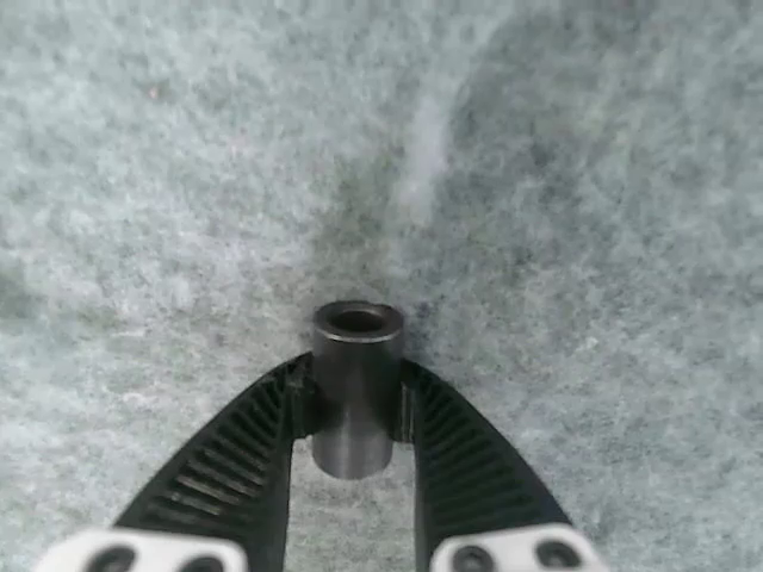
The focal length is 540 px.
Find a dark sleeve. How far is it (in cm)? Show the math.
Position in the image: (354, 412)
Opposite edges: (358, 300), (358, 479)
Apparent span = 479 - 300 = 179 px
Real span: about 3.9 cm
Distance = focal length * real span / apparent span = 540 * 3.9 / 179 = 11.8 cm
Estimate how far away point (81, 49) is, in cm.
10.1
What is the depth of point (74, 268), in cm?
12.0
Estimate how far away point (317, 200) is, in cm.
11.1
